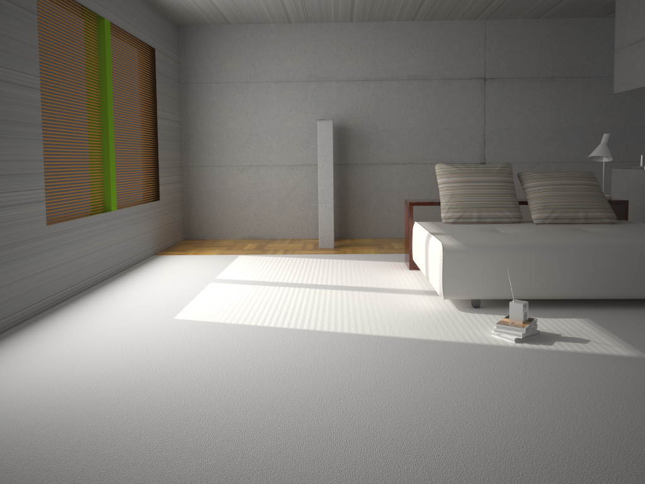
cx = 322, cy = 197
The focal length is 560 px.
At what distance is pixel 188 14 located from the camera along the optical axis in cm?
753

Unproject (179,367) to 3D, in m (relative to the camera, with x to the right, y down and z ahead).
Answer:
(-0.81, 0.96, 3.16)

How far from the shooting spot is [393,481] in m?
2.02

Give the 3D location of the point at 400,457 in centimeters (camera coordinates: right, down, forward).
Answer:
(30, 102, 218)

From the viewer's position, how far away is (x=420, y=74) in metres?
8.07

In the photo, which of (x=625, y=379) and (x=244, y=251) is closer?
(x=625, y=379)

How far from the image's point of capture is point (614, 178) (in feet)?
23.4

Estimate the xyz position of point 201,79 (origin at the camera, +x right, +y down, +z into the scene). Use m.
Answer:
(-1.77, -1.73, 8.16)

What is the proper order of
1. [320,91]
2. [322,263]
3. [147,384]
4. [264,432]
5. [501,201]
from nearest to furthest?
[264,432] < [147,384] < [501,201] < [322,263] < [320,91]

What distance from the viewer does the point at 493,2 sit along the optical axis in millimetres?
7116

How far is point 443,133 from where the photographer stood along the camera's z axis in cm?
811

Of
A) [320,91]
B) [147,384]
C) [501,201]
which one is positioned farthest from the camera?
[320,91]

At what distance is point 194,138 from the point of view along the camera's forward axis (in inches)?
324

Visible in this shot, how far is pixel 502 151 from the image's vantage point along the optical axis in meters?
8.10

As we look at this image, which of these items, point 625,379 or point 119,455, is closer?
point 119,455

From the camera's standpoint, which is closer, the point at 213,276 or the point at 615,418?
the point at 615,418

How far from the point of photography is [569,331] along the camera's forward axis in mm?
3724

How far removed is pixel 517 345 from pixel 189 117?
608 cm

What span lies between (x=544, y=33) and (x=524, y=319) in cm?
570

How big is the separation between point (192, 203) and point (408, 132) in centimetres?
336

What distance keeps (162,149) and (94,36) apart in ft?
6.59

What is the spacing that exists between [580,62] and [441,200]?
13.0 feet

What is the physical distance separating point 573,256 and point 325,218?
361 centimetres
